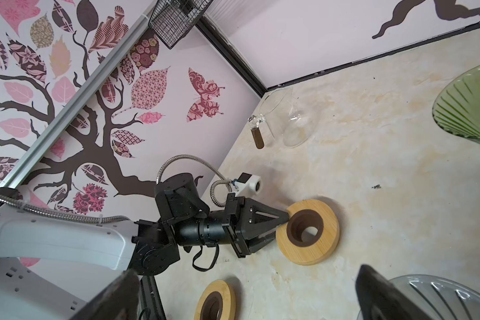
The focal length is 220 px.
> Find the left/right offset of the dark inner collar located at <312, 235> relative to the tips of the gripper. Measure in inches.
Right: 4.3 in
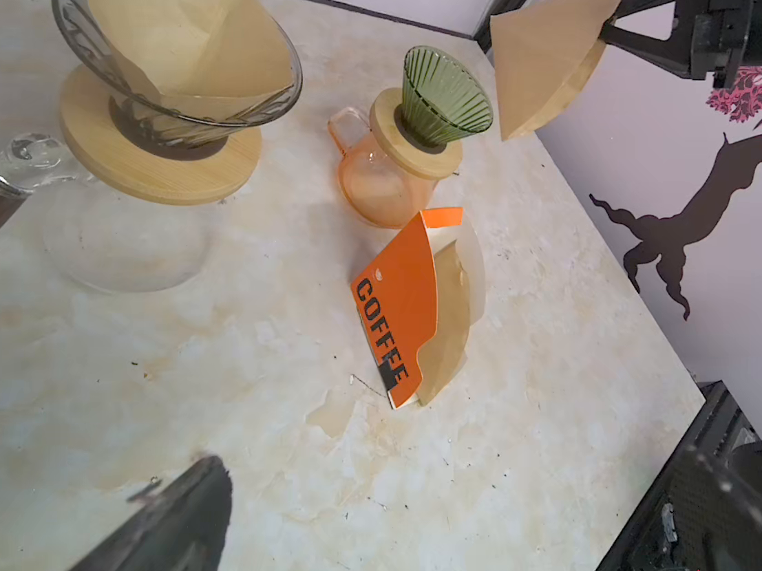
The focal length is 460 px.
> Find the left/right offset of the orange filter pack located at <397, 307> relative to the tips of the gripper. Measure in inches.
Left: 1.6 in
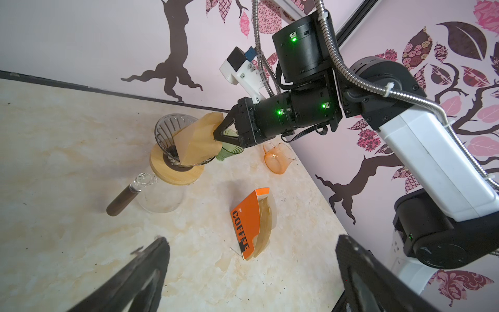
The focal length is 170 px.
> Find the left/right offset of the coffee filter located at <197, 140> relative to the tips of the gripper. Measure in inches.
Left: 3.7 in
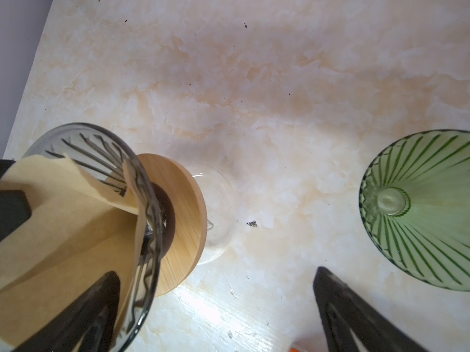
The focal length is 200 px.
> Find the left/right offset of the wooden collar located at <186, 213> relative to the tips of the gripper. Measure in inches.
Left: 0.8 in
